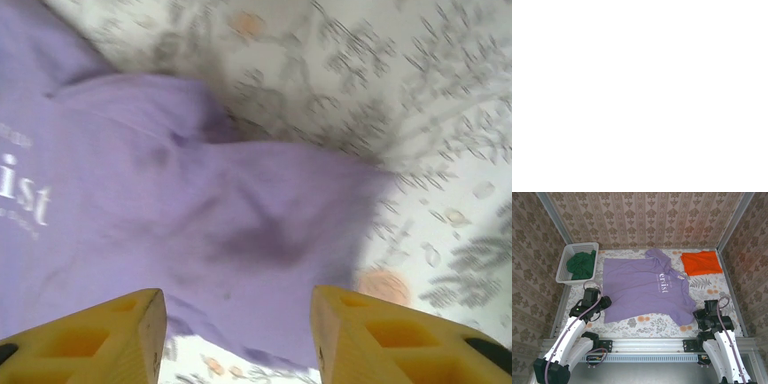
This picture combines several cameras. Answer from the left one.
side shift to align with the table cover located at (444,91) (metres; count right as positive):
0.092
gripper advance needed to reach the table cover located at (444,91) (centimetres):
8.0
